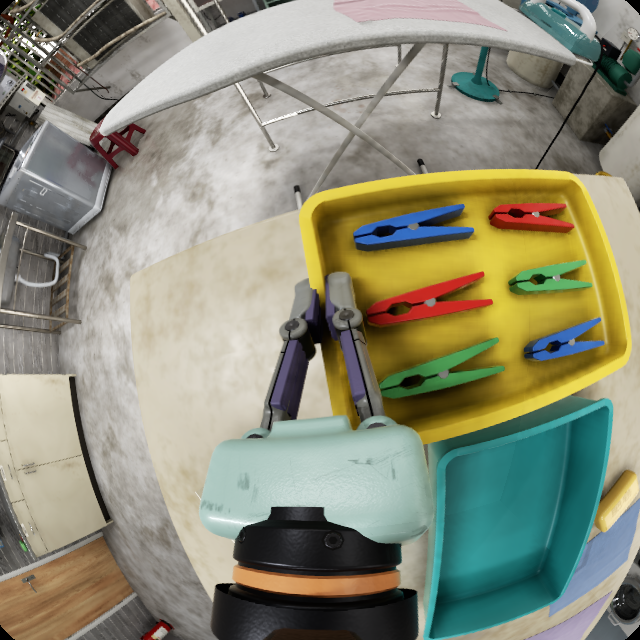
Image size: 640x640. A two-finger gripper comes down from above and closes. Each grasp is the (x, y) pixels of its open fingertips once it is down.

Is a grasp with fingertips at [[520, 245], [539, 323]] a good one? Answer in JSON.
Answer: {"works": true}

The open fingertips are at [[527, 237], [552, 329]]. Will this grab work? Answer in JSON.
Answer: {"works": false, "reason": "blocked"}

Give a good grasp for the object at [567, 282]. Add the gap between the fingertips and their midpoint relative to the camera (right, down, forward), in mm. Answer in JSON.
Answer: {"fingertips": [[541, 252], [556, 311]], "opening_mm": 39, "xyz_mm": [145, -24, 123]}

